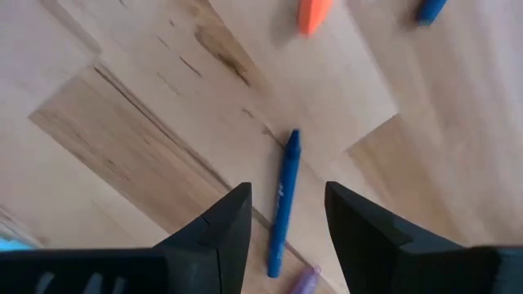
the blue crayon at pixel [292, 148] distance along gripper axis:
1 inch.
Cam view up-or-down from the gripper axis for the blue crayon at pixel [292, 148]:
Up.
